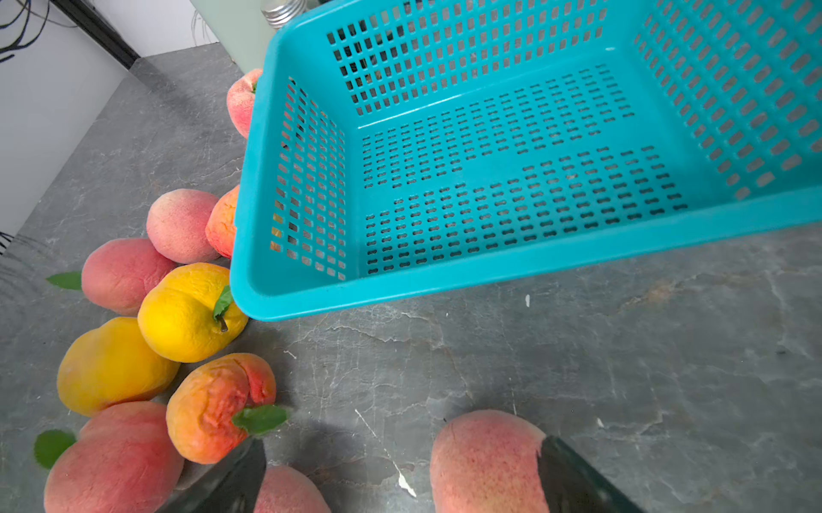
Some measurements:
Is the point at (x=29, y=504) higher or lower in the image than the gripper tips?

lower

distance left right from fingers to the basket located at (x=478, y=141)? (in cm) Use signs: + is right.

7.2

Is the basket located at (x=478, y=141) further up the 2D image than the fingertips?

yes

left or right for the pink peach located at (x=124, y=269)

left

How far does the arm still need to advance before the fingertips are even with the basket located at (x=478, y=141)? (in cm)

23.9

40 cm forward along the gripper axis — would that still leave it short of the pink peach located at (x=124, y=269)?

no

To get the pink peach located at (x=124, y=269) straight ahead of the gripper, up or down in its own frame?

down

